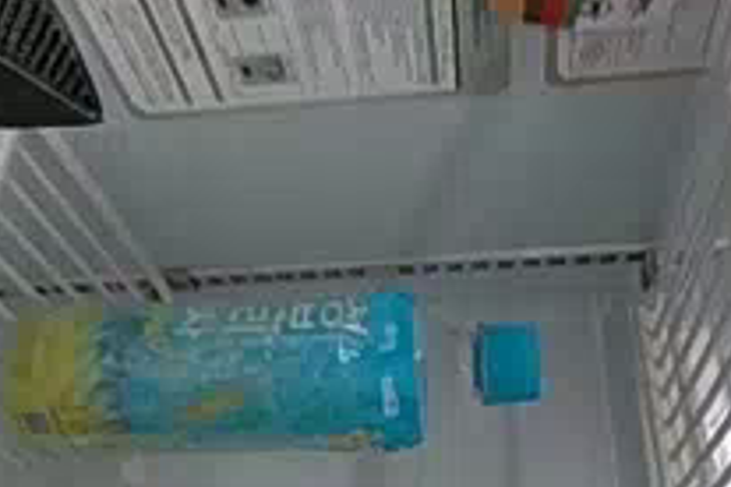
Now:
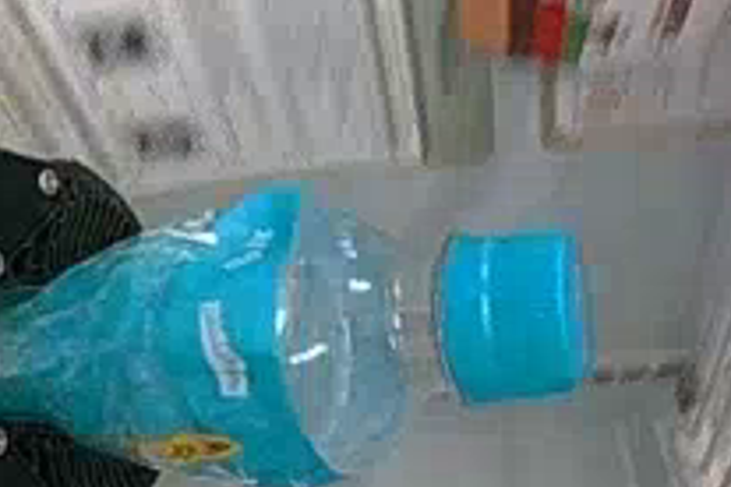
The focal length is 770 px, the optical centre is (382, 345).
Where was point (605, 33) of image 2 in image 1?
[595, 6]
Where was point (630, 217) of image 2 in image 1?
[608, 138]
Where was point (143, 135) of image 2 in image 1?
[247, 66]
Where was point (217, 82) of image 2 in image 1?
[307, 29]
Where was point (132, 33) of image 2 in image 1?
out of view
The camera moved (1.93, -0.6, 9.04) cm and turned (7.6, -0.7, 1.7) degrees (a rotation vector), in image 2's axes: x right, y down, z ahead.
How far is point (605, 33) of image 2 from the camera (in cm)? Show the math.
Match in image 1: (595, 6)
Lens distortion: small
With the camera's turn undone = (595, 6) rotated by (-7.6, 0.7, -1.7) degrees = (586, 115)
Shift in y = 115 - 33 = 82 px
Pixels from centre = 115 - 345 = -230 px
Depth = (focal length · move down - pixels from centre · move ahead) / shift = (770 · (-0.6) - (-230) · 9.04) / 82 = (-462 - (-2079.2)) / 82 = 1617.2 / 82 = 19.7 cm
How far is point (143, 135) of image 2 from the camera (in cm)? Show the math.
Match in image 1: (247, 66)
Lens distortion: small
With the camera's turn undone = (247, 66) rotated by (-7.6, 0.7, -1.7) degrees = (255, 181)
Shift in x = 255 - 143 = 112 px
Pixels from centre = 255 - 382 = -127 px
Depth = (focal length · move right - pixels from centre · move ahead) / shift = (770 · 1.93 - (-127) · 9.04) / 112 = (1486.1 - (-1148.08)) / 112 = 2634.18 / 112 = 23.5 cm
